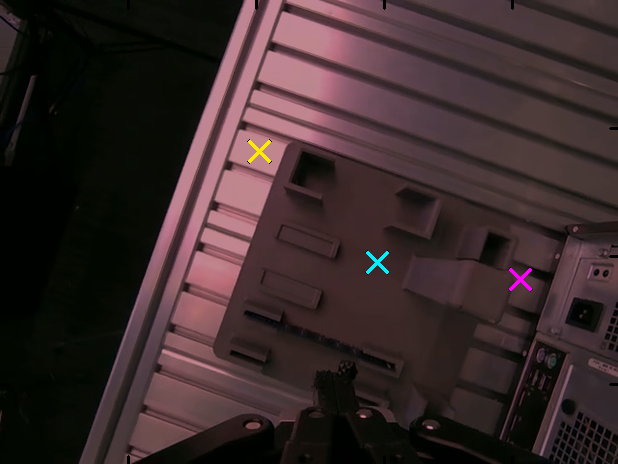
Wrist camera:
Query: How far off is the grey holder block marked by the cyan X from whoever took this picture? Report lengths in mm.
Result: Estimated at 345 mm.
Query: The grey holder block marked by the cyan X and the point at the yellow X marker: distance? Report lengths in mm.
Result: I'd say 149 mm.
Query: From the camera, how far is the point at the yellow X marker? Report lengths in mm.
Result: Close to 356 mm.
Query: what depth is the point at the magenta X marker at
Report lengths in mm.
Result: Roughly 350 mm from the viewpoint.
